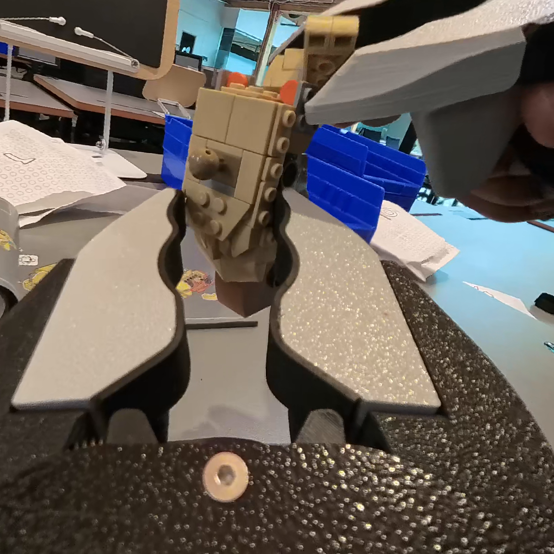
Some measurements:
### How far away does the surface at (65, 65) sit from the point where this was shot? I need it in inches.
77 inches

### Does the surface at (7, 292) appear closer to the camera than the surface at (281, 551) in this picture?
no

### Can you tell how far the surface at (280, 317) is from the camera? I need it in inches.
3 inches

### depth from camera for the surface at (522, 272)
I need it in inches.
44 inches

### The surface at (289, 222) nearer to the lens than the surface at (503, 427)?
no

